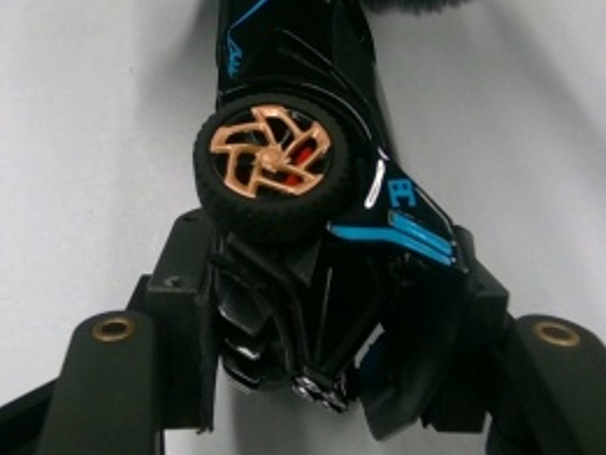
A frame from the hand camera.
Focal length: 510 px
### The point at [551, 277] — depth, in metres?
About 0.134 metres.

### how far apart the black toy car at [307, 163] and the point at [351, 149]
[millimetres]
That's roughly 9 millimetres.

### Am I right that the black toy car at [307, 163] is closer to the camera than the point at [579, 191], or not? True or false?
true

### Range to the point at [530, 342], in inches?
Depth: 2.7 inches.

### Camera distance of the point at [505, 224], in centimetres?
That's 14.2 centimetres.

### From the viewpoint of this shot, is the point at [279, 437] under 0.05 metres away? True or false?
false

